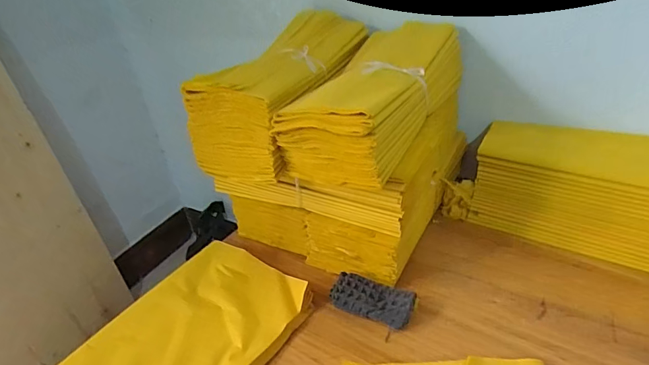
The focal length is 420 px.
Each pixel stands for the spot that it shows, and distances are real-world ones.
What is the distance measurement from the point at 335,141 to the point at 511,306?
312 mm

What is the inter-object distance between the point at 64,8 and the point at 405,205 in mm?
983

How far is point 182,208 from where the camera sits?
1.356 metres

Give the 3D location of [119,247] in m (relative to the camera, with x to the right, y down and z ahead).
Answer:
(-0.565, 0.179, 1.168)

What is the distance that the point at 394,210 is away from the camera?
1.741 ft

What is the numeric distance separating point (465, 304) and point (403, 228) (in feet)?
0.423

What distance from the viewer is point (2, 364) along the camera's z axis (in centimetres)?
90.8

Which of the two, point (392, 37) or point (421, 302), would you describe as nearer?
point (421, 302)

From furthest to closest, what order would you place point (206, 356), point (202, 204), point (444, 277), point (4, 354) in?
point (202, 204) → point (4, 354) → point (444, 277) → point (206, 356)

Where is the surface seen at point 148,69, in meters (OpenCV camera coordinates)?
(-0.497, -0.318, 1.193)

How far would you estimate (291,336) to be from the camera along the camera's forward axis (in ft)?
1.764

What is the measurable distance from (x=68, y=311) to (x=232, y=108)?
814 mm

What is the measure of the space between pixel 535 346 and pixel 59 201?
0.977 m

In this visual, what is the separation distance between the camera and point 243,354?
1.668 feet

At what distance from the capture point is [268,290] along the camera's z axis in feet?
1.943

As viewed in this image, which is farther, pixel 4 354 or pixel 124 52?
pixel 124 52

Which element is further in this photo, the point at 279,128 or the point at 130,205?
the point at 130,205

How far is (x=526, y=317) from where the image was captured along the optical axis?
20.76 inches

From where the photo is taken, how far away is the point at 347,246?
1.950 feet

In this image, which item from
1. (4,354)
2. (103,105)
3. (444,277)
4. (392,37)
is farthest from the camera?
(103,105)

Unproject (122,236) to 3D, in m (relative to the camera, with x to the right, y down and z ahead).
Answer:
(-0.560, 0.151, 1.174)

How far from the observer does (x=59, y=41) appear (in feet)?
3.349

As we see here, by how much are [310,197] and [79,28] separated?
850mm
